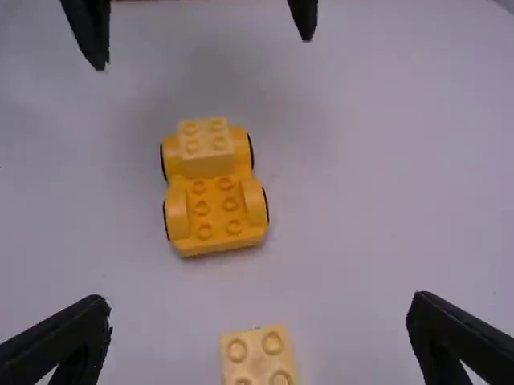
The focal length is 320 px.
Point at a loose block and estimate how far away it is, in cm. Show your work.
Pixel: (259, 356)
Opposite edges: (221, 359), (293, 354)
Apparent size = √((293 − 221)² + (359 − 354)²) = 72 px
Physical size ≈ 3.2 cm
Distance = focal length × physical size ÷ apparent size = 320 × 3.2 ÷ 72 = 14.2 cm
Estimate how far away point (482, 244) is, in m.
0.200
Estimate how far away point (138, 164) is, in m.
0.233
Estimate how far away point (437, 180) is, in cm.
23.2
